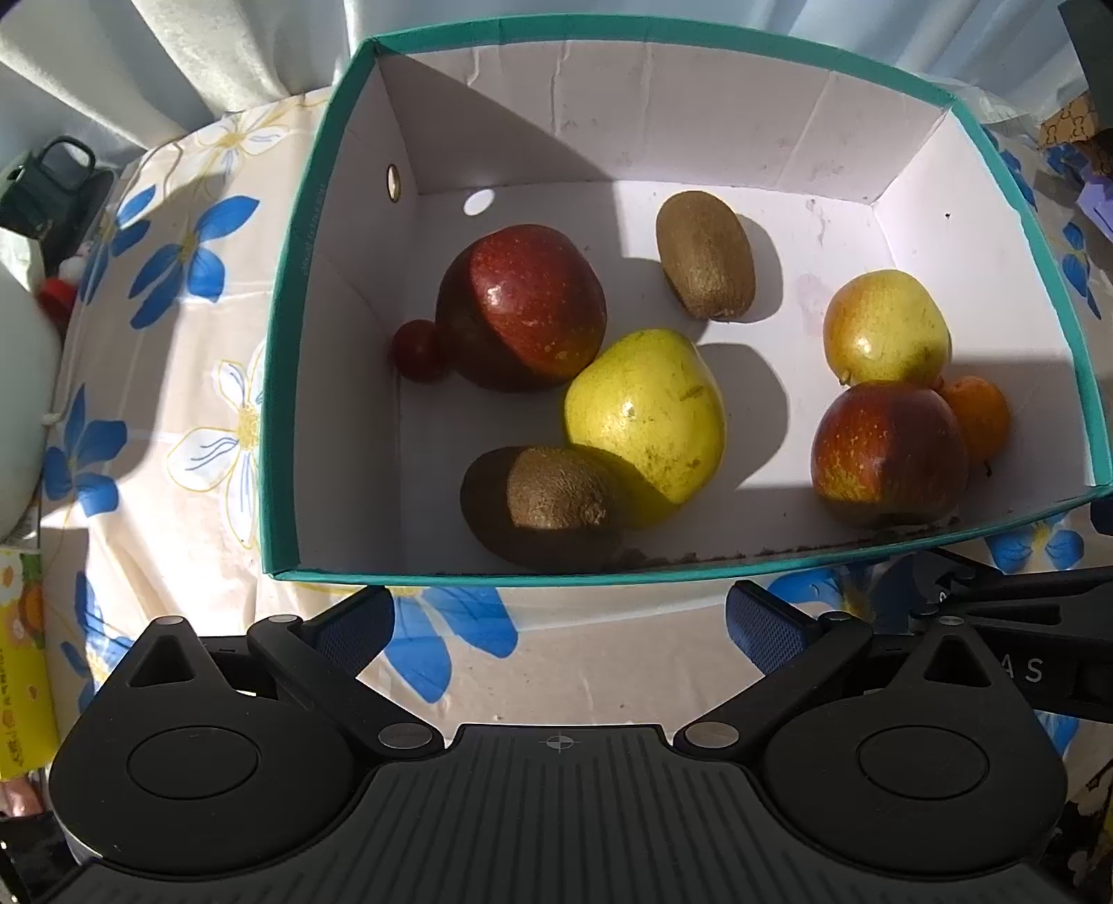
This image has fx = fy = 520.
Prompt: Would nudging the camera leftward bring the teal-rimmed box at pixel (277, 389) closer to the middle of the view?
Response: yes

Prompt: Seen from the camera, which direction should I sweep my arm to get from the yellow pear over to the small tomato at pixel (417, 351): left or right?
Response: left

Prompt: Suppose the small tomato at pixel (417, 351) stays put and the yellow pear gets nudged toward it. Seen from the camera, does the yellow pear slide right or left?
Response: left

